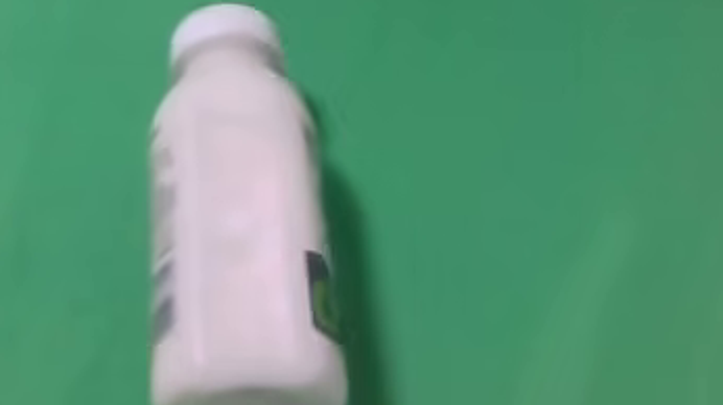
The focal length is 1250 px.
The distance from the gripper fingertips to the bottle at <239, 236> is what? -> 25.2 centimeters.
